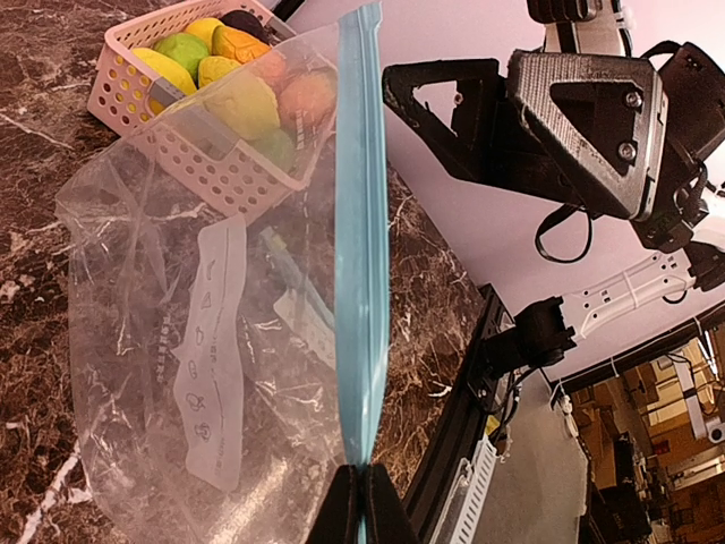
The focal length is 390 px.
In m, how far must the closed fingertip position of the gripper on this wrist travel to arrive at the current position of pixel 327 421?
0.23

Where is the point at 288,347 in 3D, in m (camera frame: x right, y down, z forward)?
(-0.053, 0.060, 0.310)

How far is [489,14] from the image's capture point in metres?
0.56

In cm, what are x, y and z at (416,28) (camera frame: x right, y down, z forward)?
(11.9, -45.9, 62.5)

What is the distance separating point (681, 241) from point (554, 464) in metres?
0.57

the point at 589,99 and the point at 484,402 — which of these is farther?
the point at 484,402

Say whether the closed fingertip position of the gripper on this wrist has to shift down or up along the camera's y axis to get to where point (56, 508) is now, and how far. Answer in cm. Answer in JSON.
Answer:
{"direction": "down", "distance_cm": 7.6}

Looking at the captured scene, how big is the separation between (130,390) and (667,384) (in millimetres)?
6062

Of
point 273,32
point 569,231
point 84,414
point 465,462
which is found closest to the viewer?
point 84,414

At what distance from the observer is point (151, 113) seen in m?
0.26

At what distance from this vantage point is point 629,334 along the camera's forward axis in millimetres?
651

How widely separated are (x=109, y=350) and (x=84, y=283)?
4.9cm

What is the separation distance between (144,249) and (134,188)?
0.06 metres

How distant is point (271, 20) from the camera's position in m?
0.43

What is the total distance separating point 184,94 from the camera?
9.59 inches

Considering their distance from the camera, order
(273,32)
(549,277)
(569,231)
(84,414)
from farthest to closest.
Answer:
(549,277) > (569,231) > (273,32) > (84,414)

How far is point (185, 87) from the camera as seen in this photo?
0.887ft

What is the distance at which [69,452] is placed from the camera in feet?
0.54

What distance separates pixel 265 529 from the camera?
227mm

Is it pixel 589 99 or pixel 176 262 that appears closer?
pixel 589 99

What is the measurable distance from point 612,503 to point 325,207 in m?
3.76

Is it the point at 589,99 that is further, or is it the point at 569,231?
the point at 569,231

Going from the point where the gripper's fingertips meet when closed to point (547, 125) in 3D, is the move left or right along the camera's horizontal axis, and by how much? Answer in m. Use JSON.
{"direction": "right", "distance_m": 0.055}

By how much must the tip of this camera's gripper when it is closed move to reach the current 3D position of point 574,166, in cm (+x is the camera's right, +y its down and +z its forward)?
(7.0, -8.9, 1.8)

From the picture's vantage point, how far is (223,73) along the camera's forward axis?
0.28m

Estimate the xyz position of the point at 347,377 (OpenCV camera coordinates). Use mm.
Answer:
(-1, 26, 94)

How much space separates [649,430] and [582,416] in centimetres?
248.1
